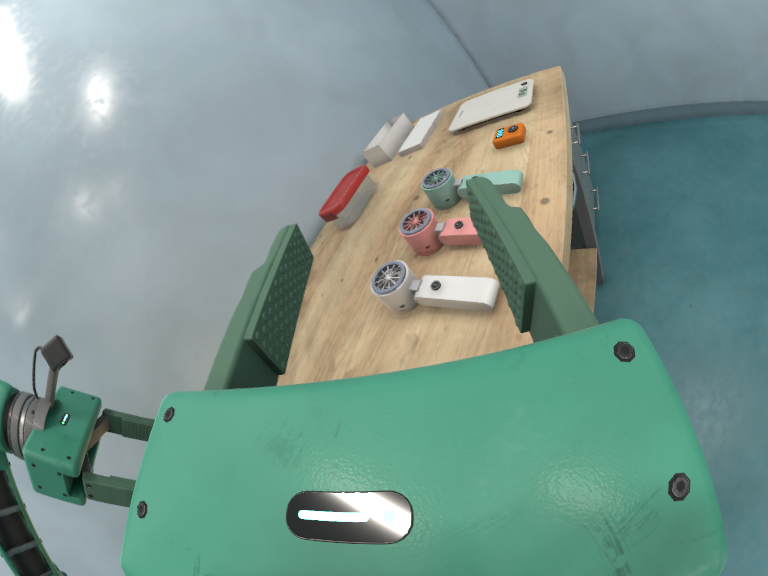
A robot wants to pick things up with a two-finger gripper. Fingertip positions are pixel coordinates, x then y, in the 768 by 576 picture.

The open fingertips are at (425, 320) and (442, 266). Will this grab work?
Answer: Yes

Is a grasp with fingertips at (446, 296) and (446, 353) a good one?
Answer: No

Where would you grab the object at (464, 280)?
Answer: [[426, 318], [428, 268]]

